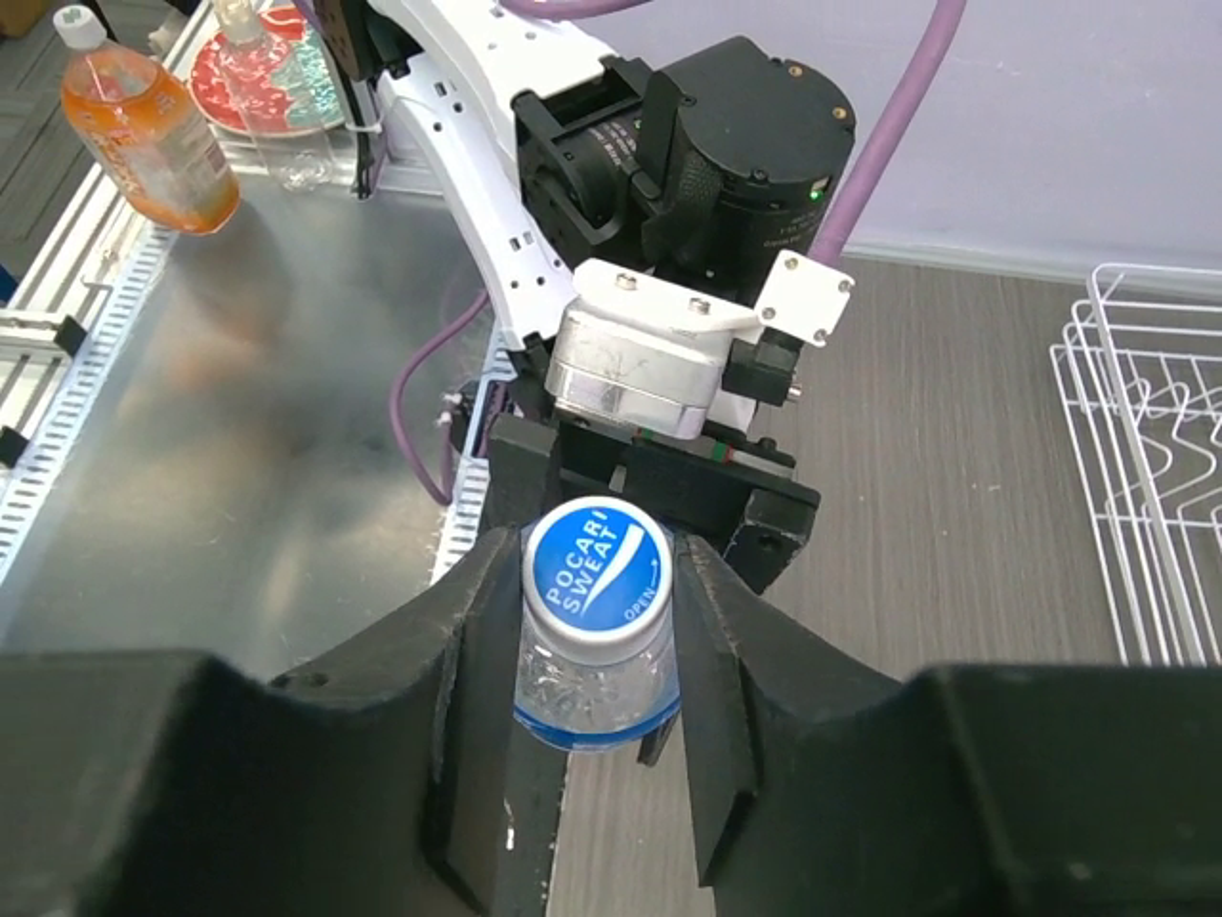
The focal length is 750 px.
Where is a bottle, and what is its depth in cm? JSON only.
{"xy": [138, 119], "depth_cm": 62.8}
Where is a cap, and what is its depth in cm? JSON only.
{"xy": [600, 568], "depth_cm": 13.8}
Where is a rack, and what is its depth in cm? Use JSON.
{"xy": [1138, 354], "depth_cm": 69.1}
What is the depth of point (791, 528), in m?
0.221
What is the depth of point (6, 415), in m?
0.656
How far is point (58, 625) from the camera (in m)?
0.578
